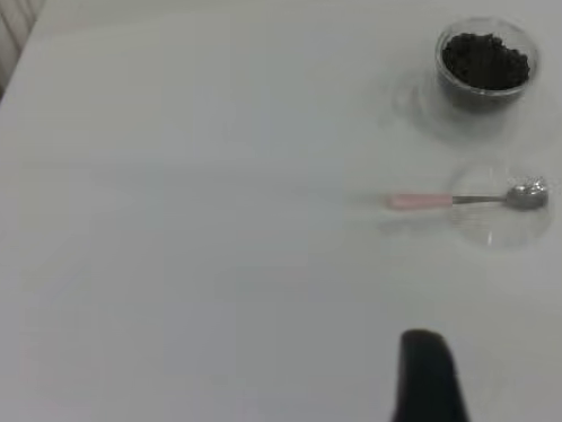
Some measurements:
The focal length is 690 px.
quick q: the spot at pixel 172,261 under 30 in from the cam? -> yep
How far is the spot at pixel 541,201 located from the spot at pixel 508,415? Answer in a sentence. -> As the crow flies, the spot at pixel 541,201 to the spot at pixel 508,415 is 7.3 in.
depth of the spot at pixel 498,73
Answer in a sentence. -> The range from the camera to the spot at pixel 498,73 is 22.1 in.
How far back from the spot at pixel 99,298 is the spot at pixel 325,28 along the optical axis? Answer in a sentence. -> The depth of the spot at pixel 325,28 minus the depth of the spot at pixel 99,298 comes out to 5.6 in.
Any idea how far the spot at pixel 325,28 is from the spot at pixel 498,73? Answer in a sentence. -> The direct distance between the spot at pixel 325,28 and the spot at pixel 498,73 works out to 7.7 in.
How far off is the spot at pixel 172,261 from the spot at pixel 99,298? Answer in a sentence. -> Between the spot at pixel 99,298 and the spot at pixel 172,261, the distance is 2.4 in.
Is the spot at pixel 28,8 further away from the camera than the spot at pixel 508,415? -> yep
